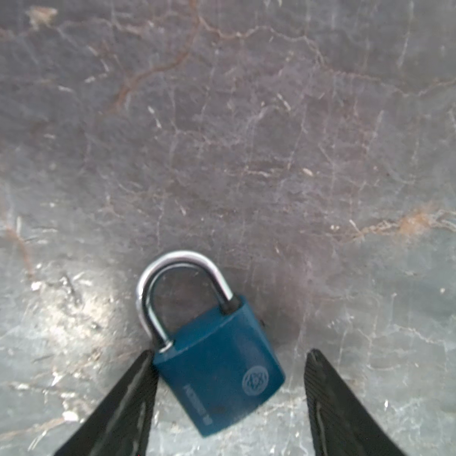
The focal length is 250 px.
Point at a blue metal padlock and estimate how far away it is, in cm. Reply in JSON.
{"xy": [218, 366], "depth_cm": 8.7}
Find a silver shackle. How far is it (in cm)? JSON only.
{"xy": [180, 258], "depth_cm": 9.4}
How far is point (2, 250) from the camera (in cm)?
8.3
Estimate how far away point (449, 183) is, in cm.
11.1
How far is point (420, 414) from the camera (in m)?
0.128
